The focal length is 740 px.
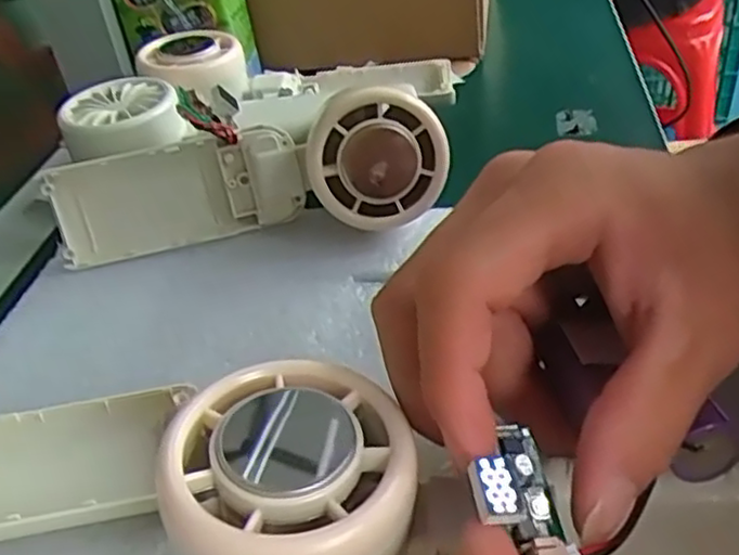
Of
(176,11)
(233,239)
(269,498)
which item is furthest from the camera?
(176,11)

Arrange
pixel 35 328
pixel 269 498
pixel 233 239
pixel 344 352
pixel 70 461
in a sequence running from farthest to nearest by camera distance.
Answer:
1. pixel 233 239
2. pixel 35 328
3. pixel 344 352
4. pixel 70 461
5. pixel 269 498

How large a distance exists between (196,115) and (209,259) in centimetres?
6.0

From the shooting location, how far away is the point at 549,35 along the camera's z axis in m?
0.922

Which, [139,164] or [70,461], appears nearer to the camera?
[70,461]

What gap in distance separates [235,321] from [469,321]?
146mm

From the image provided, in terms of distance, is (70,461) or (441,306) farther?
(70,461)

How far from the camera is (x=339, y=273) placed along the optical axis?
29.3 cm

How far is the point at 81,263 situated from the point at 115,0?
0.185 meters

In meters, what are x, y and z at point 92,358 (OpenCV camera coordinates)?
(-0.102, 0.030, 0.272)

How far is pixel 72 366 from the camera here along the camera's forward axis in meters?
0.271

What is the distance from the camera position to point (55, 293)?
1.005 feet

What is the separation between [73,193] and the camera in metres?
0.308

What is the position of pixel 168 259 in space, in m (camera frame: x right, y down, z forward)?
(-0.085, -0.008, 0.313)

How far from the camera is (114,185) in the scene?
0.309 meters

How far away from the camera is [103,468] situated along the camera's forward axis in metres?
0.226

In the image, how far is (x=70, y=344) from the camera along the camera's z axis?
0.279 m

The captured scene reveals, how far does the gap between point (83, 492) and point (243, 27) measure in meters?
0.307

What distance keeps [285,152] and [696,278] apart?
0.185m

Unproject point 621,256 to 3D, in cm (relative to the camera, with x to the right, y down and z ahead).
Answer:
(5.5, -0.5, 16.3)

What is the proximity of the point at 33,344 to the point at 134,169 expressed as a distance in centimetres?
8.0

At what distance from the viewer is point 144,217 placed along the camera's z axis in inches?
12.35
